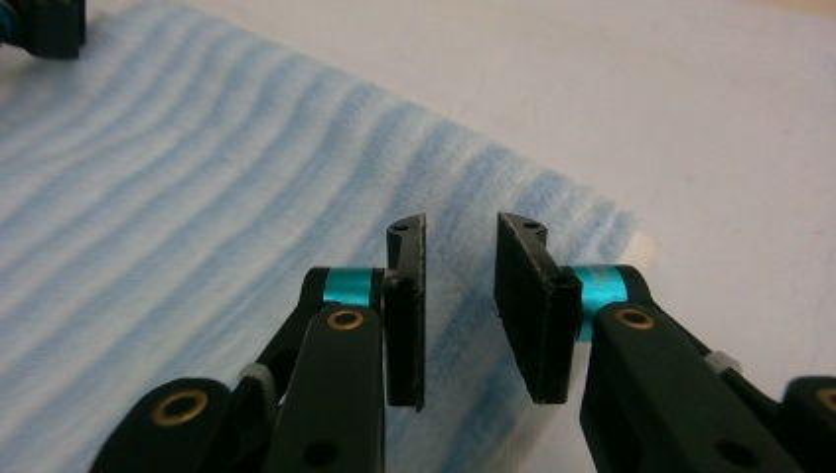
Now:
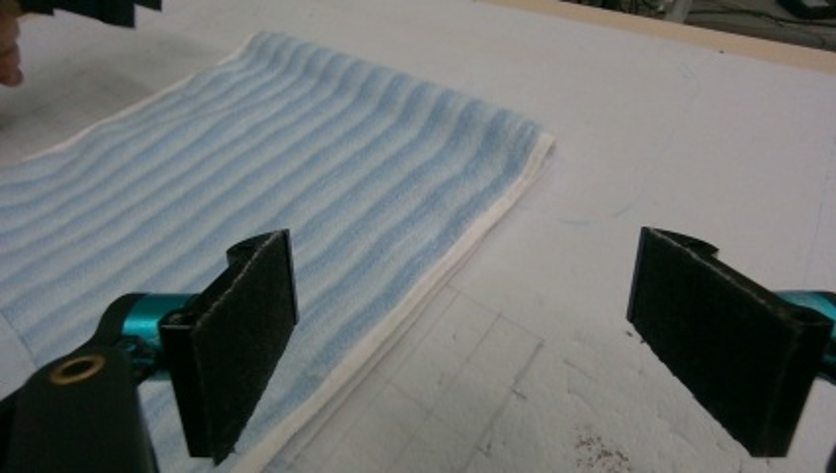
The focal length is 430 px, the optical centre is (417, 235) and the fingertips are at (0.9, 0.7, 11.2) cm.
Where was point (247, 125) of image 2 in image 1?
[104, 184]
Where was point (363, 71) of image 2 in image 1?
[302, 76]
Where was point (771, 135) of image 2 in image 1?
out of view
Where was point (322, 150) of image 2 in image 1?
[229, 244]
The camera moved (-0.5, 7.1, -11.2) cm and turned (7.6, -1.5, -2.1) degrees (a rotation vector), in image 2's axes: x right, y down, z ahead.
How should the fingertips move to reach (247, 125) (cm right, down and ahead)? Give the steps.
Match in image 1: (104, 184)
Lens distortion: small
Without the rotation = (104, 184) rotated by (-7.6, 1.5, 2.1) degrees = (124, 231)
Parallax in x = 124 - 247 = -123 px
Pixels from centre = 124 - 417 = -293 px
Depth = (focal length * move right - pixels from centre * move ahead) / parallax = (430 * (-0.5) - (-293) * (-11.2)) / (-123) = (-215 - 3281.6) / (-123) = -3496.6 / (-123) = 28.4 cm
Right of the camera = (x - centre x) * depth / focal length = (247 - 417) * 28.4 / 430 = -11.2 cm
Down from the camera = (y - centre y) * depth / focal length = (125 - 235) * 28.4 / 430 = -7.3 cm
Offset = (right, down, depth) - fingertips = (-11.2, -7.3, 28.4) - (0.9, 0.7, 11.2) = (-12.1, -8.0, 17.2) cm
Between the fingers? no
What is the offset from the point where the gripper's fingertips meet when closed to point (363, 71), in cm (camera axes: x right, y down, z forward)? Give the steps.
Match in image 1: (302, 76)
Lens distortion: small
Without the rotation = (302, 76) rotated by (-7.6, 1.5, 2.1) degrees = (323, 135)
Parallax in y = 135 - 71 = 64 px
Pixels from centre = 135 - 235 = -100 px
Depth = (focal length * move down - pixels from centre * move ahead) / parallax = (430 * 7.1 - (-100) * (-11.2)) / 64 = (3053 - 1120) / 64 = 1933 / 64 = 30.2 cm
Right of the camera = (x - centre x) * depth / focal length = (363 - 417) * 30.2 / 430 = -3.8 cm
Down from the camera = (y - centre y) * depth / focal length = (71 - 235) * 30.2 / 430 = -11.5 cm
Offset = (right, down, depth) - fingertips = (-3.8, -11.5, 30.2) - (0.9, 0.7, 11.2) = (-4.7, -12.2, 19.0) cm
Between the fingers? no
